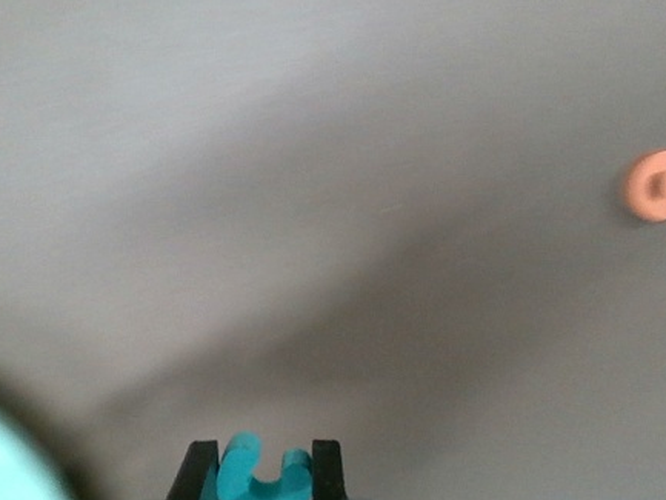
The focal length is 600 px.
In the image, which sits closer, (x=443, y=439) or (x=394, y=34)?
(x=394, y=34)

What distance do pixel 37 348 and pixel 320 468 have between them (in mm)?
131

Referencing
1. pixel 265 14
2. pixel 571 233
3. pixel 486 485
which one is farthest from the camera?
pixel 486 485

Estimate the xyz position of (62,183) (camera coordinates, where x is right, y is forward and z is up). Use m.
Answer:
(-0.095, 0.204, 0.023)

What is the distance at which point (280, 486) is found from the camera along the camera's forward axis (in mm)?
149

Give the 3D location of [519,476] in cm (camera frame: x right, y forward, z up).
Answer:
(7.5, 24.6, -9.2)

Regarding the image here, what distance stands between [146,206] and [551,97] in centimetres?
14.7

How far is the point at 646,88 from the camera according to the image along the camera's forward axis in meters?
0.213

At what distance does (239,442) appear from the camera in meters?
0.150

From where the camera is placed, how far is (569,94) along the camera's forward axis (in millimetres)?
211

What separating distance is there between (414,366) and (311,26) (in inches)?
5.10

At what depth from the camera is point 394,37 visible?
0.663 ft

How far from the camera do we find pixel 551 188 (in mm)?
219

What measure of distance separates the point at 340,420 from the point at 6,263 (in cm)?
13.8

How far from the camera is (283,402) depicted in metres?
0.230

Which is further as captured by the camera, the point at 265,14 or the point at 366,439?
the point at 366,439

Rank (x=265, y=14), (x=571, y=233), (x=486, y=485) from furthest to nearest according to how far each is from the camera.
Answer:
(x=486, y=485)
(x=571, y=233)
(x=265, y=14)

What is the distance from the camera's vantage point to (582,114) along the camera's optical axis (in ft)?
0.700

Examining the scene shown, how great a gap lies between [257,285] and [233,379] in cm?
3.9

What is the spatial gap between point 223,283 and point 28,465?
0.093 meters

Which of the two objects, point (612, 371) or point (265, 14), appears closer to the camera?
point (265, 14)

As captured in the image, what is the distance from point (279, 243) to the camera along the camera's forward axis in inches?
8.48

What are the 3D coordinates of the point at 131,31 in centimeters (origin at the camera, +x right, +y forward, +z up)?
(-6.7, 19.5, 7.3)
